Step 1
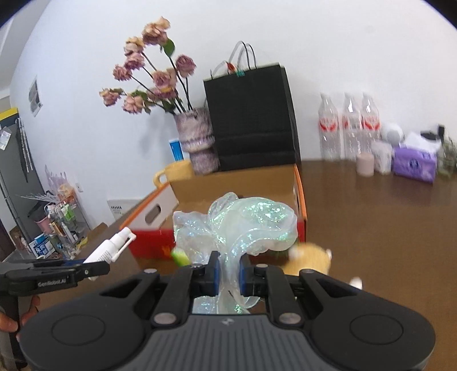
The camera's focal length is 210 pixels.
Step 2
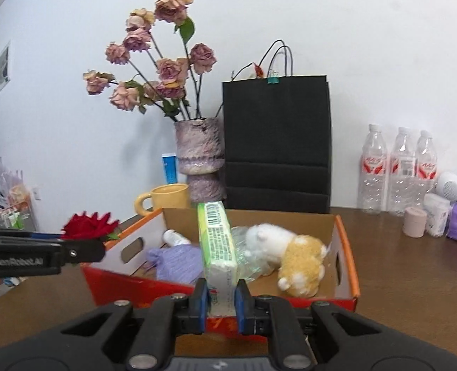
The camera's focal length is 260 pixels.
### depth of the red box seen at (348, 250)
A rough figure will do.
29 cm.

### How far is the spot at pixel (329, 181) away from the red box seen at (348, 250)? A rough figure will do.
29 cm.

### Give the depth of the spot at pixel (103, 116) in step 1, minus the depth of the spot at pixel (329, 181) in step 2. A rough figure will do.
42 cm.

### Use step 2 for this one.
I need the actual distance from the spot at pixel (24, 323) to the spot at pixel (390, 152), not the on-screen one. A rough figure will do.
83 cm.

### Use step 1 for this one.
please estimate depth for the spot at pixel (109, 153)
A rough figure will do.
109 cm.

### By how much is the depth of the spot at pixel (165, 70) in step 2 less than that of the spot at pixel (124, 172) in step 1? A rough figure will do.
57 cm.

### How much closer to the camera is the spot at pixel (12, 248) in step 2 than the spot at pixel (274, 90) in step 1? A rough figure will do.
41 cm.

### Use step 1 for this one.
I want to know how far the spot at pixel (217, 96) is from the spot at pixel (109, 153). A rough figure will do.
84 cm.

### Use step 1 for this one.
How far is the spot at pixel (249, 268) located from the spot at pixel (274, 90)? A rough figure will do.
55 cm.

